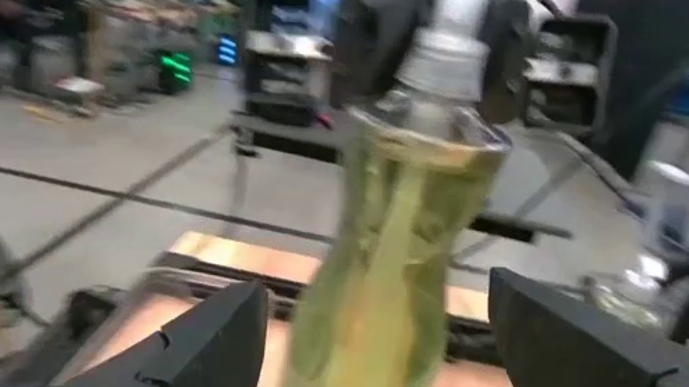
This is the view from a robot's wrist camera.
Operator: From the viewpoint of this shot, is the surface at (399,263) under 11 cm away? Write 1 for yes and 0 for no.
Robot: 0
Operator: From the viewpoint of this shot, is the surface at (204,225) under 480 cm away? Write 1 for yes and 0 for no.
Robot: 1
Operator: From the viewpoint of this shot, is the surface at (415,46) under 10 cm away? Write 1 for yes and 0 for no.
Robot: 0
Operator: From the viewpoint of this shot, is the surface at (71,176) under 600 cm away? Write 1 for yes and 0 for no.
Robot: 1
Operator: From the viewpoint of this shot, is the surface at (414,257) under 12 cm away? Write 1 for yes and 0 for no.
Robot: 0
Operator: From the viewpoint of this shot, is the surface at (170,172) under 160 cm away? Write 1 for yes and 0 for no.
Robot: 0
